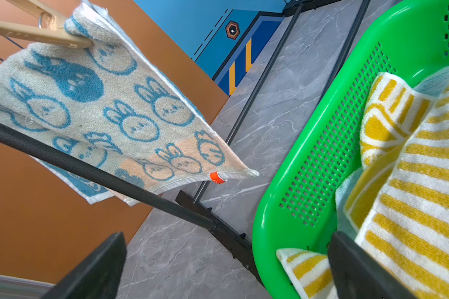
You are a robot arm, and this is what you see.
Q: Which way does the yellow-and-white striped towel near (446,171) travel if it's shoved outward, away from the photo's middle, left or right?
A: right
Q: For the shortest reach from an image edge to the yellow-and-white striped towel near (446,171), should the arm enter from the right or left edge?
A: right
